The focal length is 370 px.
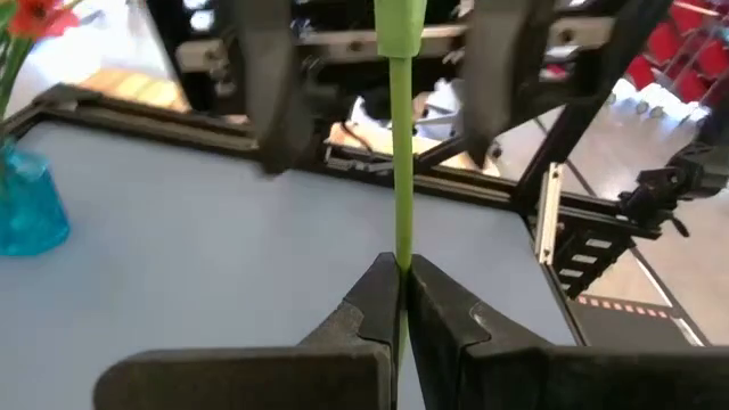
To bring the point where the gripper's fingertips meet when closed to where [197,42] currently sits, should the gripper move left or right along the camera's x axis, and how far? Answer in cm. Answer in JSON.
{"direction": "left", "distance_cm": 8.4}

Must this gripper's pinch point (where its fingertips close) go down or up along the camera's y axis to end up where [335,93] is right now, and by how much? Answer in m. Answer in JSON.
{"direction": "up", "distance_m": 0.073}

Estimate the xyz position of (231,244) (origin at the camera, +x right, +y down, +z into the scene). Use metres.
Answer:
(-0.160, 0.042, 0.432)

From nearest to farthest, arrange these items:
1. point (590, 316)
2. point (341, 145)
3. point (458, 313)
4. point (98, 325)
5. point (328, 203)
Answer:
point (458, 313), point (98, 325), point (328, 203), point (341, 145), point (590, 316)

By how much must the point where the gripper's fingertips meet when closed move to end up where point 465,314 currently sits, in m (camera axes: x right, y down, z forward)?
(0.008, 0.001, -0.041)

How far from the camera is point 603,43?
0.146 metres

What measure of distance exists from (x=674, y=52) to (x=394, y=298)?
191.96 inches

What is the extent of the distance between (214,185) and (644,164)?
11.614ft

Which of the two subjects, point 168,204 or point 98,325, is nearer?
point 98,325

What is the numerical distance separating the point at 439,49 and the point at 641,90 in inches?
189.45

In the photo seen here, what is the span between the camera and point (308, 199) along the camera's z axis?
0.524 m

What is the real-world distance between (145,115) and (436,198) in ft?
1.539

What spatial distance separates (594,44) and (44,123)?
65.1 centimetres

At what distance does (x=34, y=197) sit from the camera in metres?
0.344

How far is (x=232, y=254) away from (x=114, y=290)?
11.7 centimetres

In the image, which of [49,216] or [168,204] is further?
[168,204]

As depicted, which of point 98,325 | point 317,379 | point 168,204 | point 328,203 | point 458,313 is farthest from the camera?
point 328,203

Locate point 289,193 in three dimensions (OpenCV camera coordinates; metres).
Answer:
(-0.111, -0.022, 0.525)

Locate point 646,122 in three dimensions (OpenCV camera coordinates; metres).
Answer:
(2.940, -0.909, 3.859)

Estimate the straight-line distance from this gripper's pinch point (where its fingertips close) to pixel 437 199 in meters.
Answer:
0.502

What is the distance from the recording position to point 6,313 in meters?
0.316

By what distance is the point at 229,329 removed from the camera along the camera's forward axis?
0.353 metres

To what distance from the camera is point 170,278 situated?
1.244 feet

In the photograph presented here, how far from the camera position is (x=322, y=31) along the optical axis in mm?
155

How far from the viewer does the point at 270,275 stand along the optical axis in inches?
16.26

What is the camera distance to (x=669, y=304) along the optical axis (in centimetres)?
185.0
